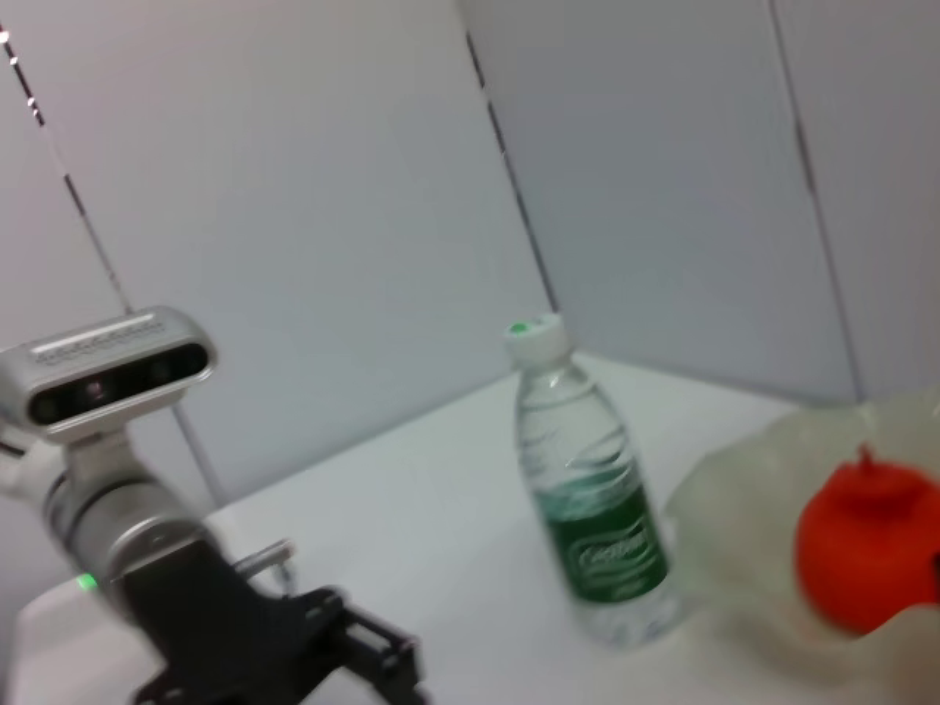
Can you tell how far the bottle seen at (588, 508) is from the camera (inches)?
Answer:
about 17.2in
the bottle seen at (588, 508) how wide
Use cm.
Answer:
about 5.8cm
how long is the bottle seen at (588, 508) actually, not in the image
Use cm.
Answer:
about 17.7cm
